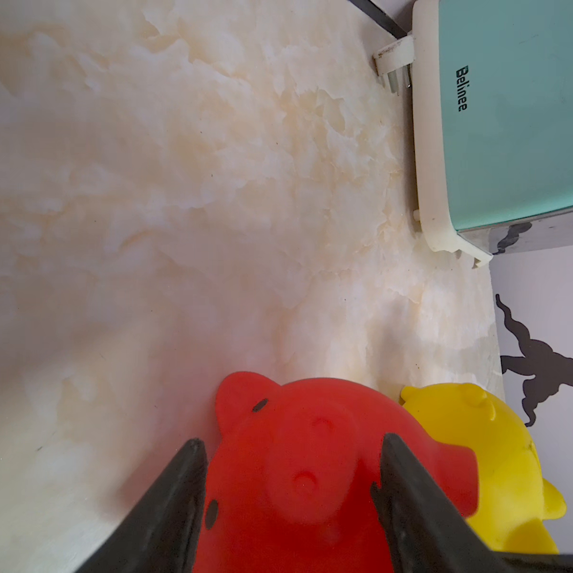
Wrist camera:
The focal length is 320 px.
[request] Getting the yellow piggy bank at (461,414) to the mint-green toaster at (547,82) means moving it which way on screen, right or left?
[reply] right
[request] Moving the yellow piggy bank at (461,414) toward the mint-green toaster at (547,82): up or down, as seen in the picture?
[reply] up
